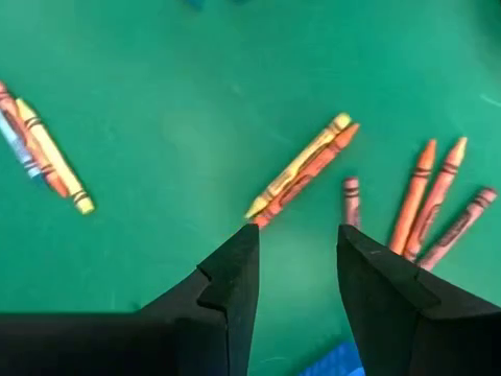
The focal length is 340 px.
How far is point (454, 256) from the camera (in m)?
0.221
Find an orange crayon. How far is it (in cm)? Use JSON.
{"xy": [424, 220], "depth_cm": 21.6}
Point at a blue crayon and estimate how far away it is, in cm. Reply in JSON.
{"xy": [22, 155], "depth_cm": 23.5}
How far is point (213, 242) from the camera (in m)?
0.234
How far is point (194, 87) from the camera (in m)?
0.229
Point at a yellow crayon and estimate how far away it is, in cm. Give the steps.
Position in the image: (82, 203)
Edges: (17, 99), (89, 212)
Size in pixels = sqrt((89 - 17)**2 + (212 - 99)**2) = 134 px
Actual size ~ 9.4 cm
Depth = focal length * actual size / size in pixels = 340 * 9.4 / 134 = 23.9 cm
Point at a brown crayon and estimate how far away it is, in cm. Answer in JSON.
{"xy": [486, 196], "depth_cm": 21.2}
